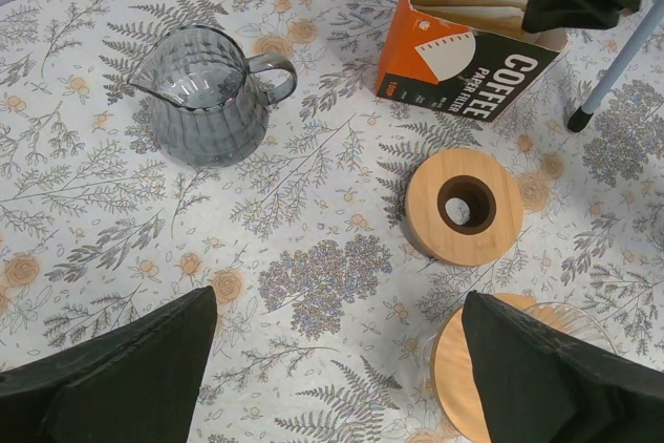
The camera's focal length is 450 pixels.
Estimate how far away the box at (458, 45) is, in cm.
39.4
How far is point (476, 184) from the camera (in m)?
0.452
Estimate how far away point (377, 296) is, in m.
0.439
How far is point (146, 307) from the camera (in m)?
0.404
